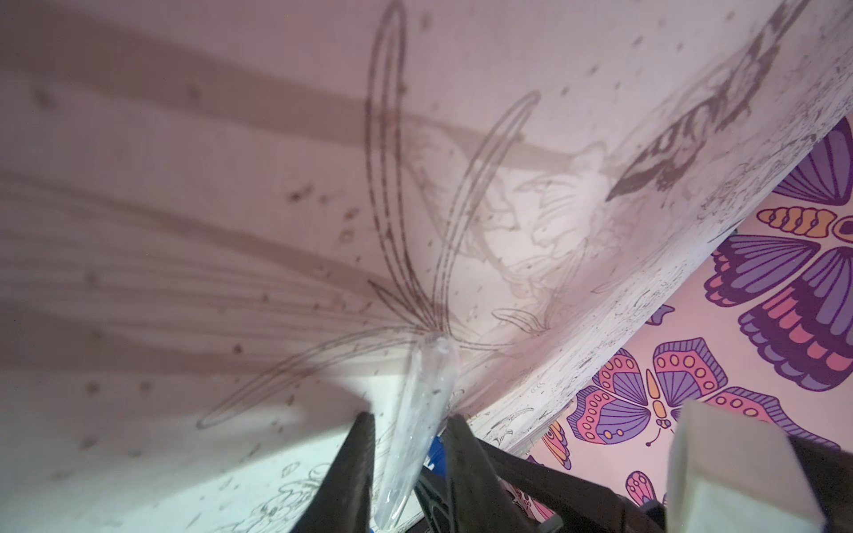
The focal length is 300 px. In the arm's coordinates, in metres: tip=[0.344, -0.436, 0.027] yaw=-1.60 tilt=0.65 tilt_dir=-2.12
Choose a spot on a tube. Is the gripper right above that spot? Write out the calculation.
Tube: pixel (414, 416)
Spot straight below the gripper: (397, 404)
Error right in the image ≈ 0.005 m
Error up in the image ≈ -0.013 m
Image right, in the arm's axes = (cos(yaw), sin(yaw)) = (cos(-1.60), sin(-1.60)) = (-0.029, -1.000)
Image up, in the arm's axes = (-sin(yaw), cos(yaw)) = (1.000, -0.029)
Move = error right × image right + error up × image up = 0.005 × (-0.029, -1.000) + (-0.013) × (1.000, -0.029) = (-0.013, -0.005) m
New position = tip + move = (0.344, -0.436) + (-0.013, -0.005) = (0.331, -0.441) m
Distance to move = √((-0.013)² + (-0.005)²) = 0.014 m
Lined up (within 0.02 m)? 0.014 < 0.02, so yes
